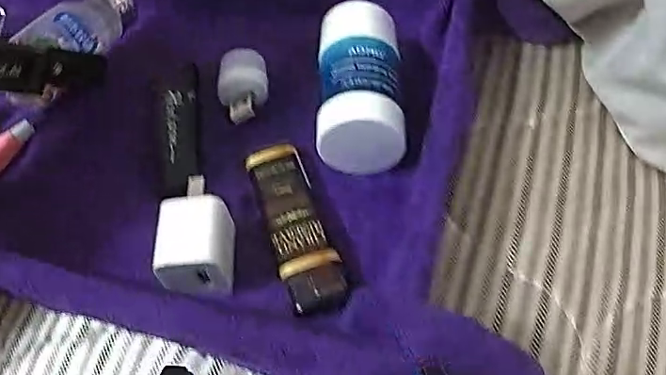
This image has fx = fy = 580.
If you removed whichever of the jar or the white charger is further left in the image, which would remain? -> The white charger
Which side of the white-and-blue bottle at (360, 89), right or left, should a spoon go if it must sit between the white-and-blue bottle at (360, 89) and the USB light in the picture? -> Left
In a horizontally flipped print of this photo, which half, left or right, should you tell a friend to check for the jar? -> Right
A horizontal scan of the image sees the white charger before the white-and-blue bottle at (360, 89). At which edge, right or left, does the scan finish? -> Right
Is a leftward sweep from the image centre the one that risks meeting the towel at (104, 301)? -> Yes
